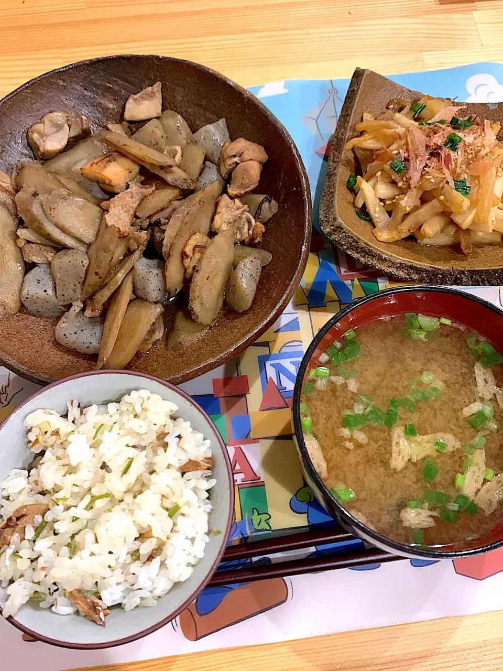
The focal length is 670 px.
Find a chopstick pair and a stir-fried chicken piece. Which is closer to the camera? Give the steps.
Chopstick pair: pixel (295, 563), depth ≈ 39.0 cm
Stir-fried chicken piece: pixel (111, 171), depth ≈ 43.9 cm
Comparison: 39.0 < 43.9
Closer to the camera: chopstick pair
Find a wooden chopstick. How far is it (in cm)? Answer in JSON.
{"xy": [302, 567], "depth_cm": 38.6}
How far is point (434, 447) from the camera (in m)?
0.390
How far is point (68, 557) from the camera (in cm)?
34.1
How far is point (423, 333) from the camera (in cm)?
41.4
